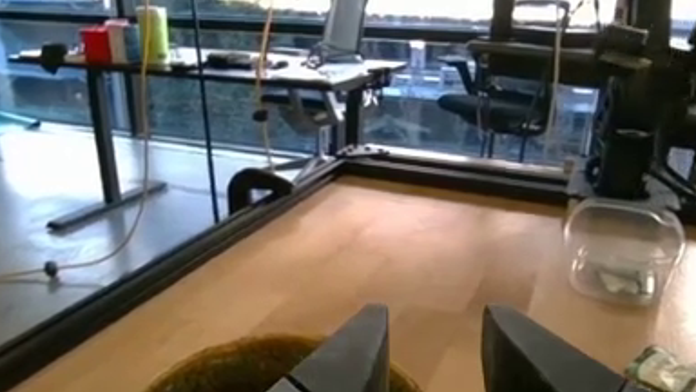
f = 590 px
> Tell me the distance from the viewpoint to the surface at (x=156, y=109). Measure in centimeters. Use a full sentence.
The camera sees the surface at (x=156, y=109) at a depth of 330.5 cm.
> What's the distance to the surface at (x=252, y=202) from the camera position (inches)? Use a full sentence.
Measured from the camera, the surface at (x=252, y=202) is 25.1 in away.
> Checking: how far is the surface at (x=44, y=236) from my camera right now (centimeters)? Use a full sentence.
In this image, the depth of the surface at (x=44, y=236) is roughly 235.2 cm.
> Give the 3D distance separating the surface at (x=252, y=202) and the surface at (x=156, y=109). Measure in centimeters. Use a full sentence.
The surface at (x=252, y=202) and the surface at (x=156, y=109) sit about 287.2 cm from each other.
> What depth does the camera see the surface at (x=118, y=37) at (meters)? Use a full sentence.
In camera coordinates, the surface at (x=118, y=37) has a depth of 1.937 m.
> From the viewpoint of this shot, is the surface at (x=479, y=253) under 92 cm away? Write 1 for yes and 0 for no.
1
